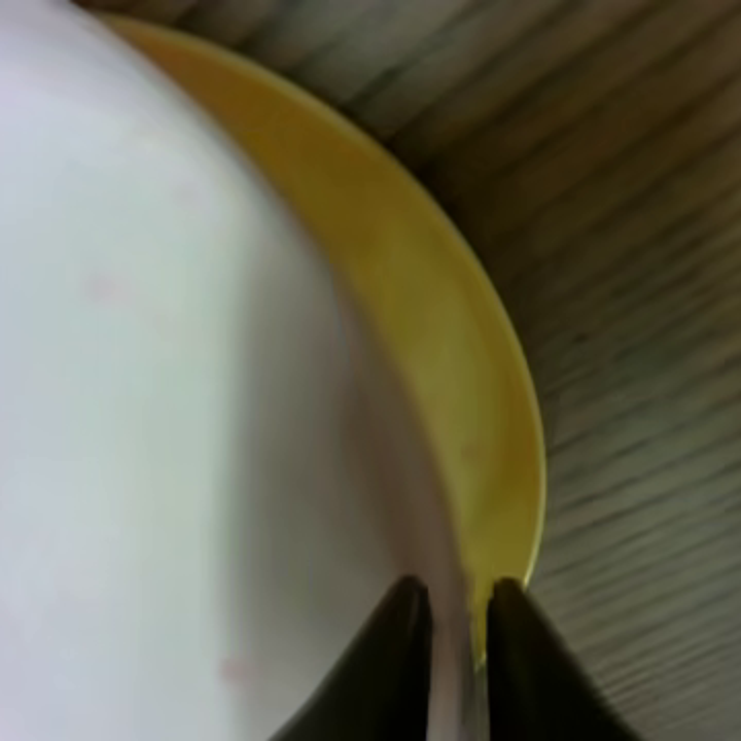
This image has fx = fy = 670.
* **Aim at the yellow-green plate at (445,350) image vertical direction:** up
